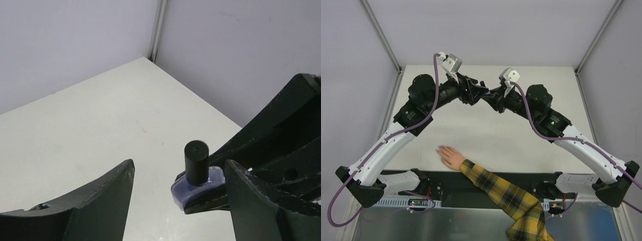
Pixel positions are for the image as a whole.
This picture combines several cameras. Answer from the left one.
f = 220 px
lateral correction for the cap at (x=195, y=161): right
